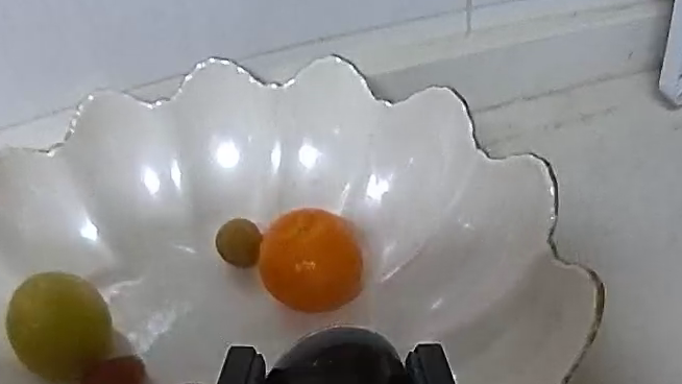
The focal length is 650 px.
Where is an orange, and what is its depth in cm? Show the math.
Pixel: (312, 259)
Edge pixels: (258, 260), (364, 260)
Size in the image = 364 - 258 = 106 px
True size ~ 4.5 cm
Distance = focal length * true size / size in the image = 650 * 4.5 / 106 = 27.6 cm
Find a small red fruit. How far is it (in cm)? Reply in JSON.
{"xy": [114, 379], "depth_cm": 24.9}
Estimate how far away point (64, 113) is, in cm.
32.9
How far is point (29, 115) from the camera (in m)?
0.323
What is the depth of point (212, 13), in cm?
31.6
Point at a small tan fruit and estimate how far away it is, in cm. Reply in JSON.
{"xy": [239, 243], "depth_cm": 29.5}
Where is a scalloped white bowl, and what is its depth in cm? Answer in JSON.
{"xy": [159, 142], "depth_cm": 31.8}
